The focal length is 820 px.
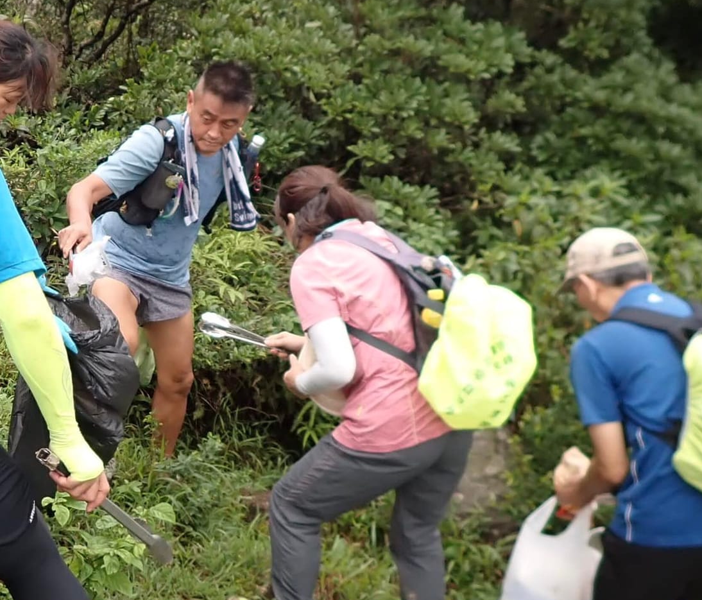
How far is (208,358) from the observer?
13.4ft

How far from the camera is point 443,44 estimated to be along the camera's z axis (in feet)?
18.9

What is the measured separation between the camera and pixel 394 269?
266cm

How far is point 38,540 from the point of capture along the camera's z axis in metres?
1.77

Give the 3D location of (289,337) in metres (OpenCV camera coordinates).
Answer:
(-0.23, 0.14, 3.06)

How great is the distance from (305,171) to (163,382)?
48.0 inches

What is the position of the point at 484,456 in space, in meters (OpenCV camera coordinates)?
(0.67, 0.80, 4.30)

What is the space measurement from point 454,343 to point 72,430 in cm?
122

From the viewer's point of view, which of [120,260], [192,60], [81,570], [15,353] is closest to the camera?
[15,353]

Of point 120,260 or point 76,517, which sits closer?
point 76,517

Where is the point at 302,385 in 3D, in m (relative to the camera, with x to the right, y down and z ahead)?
(-0.16, 0.27, 2.59)

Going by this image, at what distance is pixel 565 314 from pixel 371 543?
5.37 ft

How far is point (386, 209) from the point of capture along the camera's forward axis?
4904 millimetres

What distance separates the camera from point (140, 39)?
6258mm

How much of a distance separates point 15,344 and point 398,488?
1.62 m

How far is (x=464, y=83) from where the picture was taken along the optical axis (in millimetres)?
5883

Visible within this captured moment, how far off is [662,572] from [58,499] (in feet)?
6.27

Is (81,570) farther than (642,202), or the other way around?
(642,202)

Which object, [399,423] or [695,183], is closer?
[399,423]

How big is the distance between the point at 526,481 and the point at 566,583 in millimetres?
1094

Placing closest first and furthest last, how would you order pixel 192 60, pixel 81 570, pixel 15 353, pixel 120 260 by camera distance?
1. pixel 15 353
2. pixel 81 570
3. pixel 120 260
4. pixel 192 60

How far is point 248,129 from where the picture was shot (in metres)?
5.05

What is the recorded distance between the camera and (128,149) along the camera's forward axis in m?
3.07
